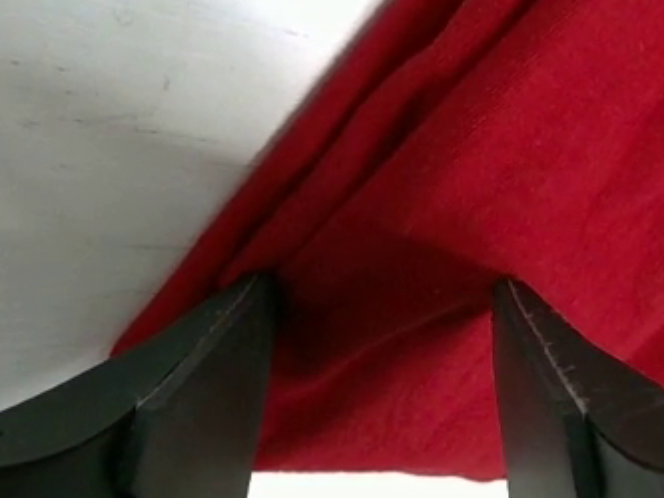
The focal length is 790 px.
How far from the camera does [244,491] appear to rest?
132 mm

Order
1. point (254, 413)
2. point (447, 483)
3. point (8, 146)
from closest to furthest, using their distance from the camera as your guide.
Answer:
1. point (8, 146)
2. point (254, 413)
3. point (447, 483)

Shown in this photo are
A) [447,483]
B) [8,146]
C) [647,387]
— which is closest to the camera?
[647,387]

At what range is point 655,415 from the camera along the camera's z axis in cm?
8.0

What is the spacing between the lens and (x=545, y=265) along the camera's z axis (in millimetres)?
178

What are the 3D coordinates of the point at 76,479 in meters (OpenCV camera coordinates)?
(-0.021, 0.019, 0.069)

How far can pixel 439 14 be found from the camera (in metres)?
0.131

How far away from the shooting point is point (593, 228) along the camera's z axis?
0.181 meters

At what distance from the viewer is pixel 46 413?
0.087m

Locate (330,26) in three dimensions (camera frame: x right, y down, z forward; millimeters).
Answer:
(0, -36, 126)

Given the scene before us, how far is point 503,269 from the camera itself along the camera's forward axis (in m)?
0.169

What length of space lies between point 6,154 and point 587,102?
0.349ft

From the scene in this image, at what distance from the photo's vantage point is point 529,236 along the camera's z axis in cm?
16.8

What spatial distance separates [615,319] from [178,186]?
13.2 cm

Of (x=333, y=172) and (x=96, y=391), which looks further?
(x=333, y=172)

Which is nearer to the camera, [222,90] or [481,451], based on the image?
[222,90]

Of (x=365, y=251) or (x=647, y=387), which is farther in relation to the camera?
(x=365, y=251)

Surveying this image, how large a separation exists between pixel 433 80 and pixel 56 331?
7.9cm

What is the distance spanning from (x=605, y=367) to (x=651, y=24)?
8.6cm

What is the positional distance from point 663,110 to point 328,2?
9.0cm

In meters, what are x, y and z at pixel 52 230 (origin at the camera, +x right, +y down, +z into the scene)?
(-0.042, -0.003, 0.124)

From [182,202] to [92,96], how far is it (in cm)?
2.8

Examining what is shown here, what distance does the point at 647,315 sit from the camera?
0.702 feet
